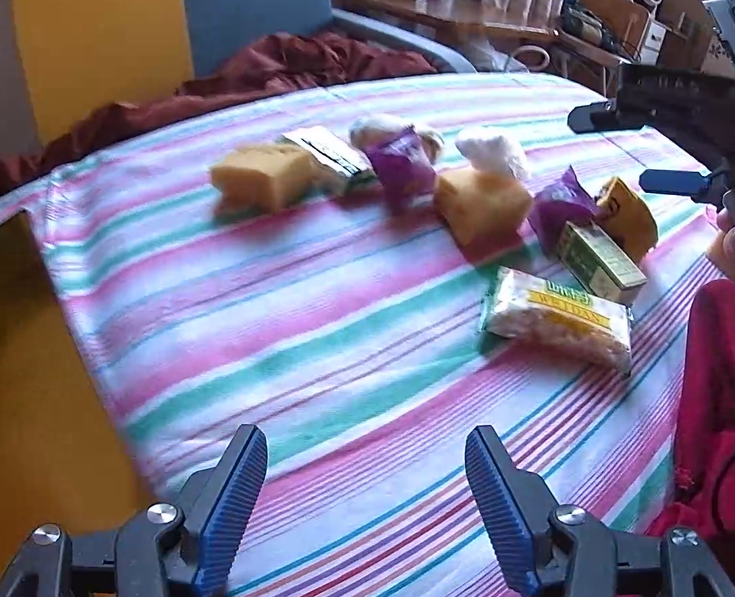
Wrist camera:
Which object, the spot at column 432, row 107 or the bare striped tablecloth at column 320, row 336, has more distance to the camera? The spot at column 432, row 107
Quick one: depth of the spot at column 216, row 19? ~738 mm
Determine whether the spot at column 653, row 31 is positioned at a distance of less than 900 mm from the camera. No
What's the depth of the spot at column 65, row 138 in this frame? ~366 mm
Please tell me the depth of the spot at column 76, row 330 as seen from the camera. ~220 mm
